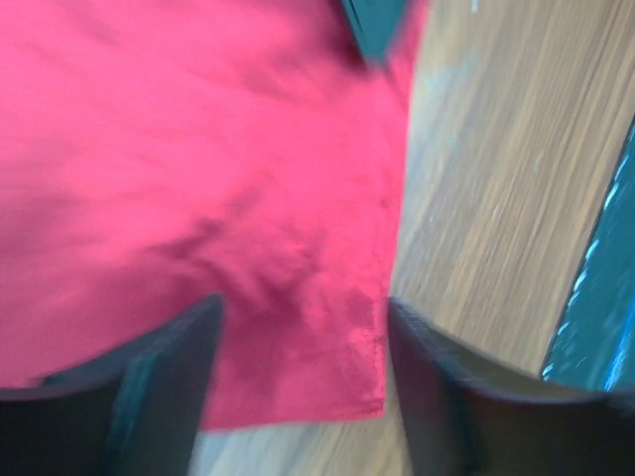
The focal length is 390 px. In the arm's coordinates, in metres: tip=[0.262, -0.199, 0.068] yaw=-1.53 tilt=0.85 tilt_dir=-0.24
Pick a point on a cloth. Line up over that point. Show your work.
Cloth: at (201, 148)
Spot straight below the gripper: (275, 285)
Gap right in the image ≈ -0.035 m
Gap up in the image ≈ 0.067 m
Image right, in the arm's axes = (cos(yaw), sin(yaw)) = (cos(-1.53), sin(-1.53)) = (0.041, -0.999)
Image up, in the arm's axes = (-sin(yaw), cos(yaw)) = (0.999, 0.041)
Move = gap right × image right + gap up × image up = -0.035 × (0.041, -0.999) + 0.067 × (0.999, 0.041) = (0.065, 0.038) m
New position = tip + move = (0.262, -0.199) + (0.065, 0.038) = (0.327, -0.161) m
Distance to move = √(0.065² + 0.038²) = 0.075 m
Already lined up (within 0.02 m)? 0.075 ≥ 0.02, so no
